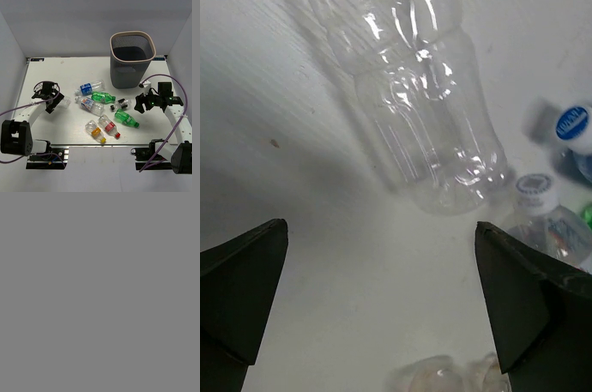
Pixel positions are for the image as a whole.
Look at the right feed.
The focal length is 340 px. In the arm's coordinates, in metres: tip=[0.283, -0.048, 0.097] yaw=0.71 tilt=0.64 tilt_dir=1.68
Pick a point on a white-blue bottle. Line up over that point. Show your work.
White-blue bottle: pixel (548, 216)
Going straight down, the gripper lands at: (335, 172)
Offset right in the picture ≈ 0.137 m
Offset up in the picture ≈ -0.034 m
Picture right, in the arm's axes = (cos(yaw), sin(yaw)) = (cos(0.71), sin(0.71)) = (0.758, 0.652)
Picture up, in the arm's axes = (-sin(yaw), cos(yaw)) = (-0.652, 0.758)
Move = offset right × picture right + offset up × picture up = 0.137 × (0.758, 0.652) + (-0.034) × (-0.652, 0.758) = (0.126, 0.064) m
Goal = tip + move = (0.283, -0.048) + (0.126, 0.064) = (0.409, 0.016) m
Distance to move = √(0.126² + 0.064²) = 0.141 m
Lined up already (within 0.02 m)? 0.141 ≥ 0.02, so no
